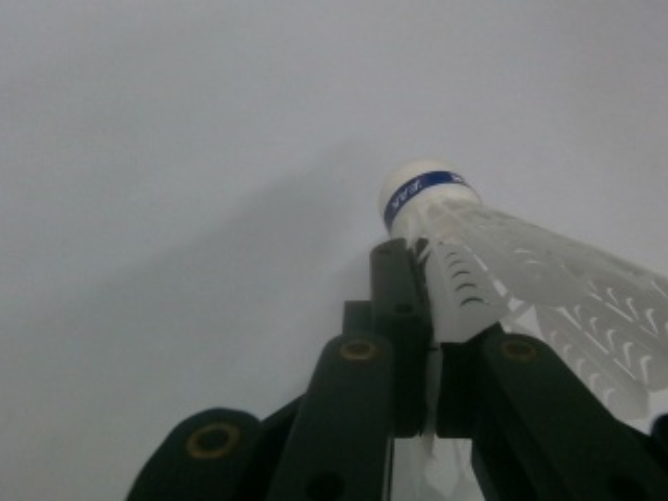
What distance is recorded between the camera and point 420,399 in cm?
8.1

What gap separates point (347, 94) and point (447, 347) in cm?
14.1

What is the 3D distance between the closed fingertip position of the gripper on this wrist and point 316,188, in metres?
0.070

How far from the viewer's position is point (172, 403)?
0.433 feet

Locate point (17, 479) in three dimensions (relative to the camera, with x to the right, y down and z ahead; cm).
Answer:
(-7.8, 5.7, 11.8)

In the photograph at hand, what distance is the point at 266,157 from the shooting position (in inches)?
6.67

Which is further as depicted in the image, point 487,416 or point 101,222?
point 101,222

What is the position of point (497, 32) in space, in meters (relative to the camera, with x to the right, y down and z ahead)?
(0.087, -0.116, 0.234)

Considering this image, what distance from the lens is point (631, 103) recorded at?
0.800ft

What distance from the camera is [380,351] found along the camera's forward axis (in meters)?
0.072

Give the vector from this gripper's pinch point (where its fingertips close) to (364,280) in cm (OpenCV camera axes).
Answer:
(-0.7, 0.3, 4.9)

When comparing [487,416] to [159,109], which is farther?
[159,109]

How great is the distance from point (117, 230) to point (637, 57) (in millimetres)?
301

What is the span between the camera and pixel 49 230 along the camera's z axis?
141 millimetres

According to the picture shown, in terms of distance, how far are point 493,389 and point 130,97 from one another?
0.511 feet

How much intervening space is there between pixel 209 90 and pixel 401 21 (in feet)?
0.339

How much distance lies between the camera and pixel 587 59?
248 mm

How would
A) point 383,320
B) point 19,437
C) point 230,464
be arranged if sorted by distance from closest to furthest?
point 230,464, point 383,320, point 19,437

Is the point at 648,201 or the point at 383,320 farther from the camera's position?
the point at 648,201

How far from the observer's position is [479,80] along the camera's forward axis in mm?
216

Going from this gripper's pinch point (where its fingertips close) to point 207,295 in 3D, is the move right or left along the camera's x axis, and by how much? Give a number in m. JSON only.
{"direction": "left", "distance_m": 0.058}

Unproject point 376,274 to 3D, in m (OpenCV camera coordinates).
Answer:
(0.009, 0.005, 0.095)

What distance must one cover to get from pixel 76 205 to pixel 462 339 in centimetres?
12.6

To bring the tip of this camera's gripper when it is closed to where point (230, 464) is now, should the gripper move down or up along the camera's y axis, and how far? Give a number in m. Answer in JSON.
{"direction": "down", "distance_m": 0.018}

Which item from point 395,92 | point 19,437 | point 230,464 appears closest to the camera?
point 230,464

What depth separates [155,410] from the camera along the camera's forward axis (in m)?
0.130

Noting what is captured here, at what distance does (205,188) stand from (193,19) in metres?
0.076
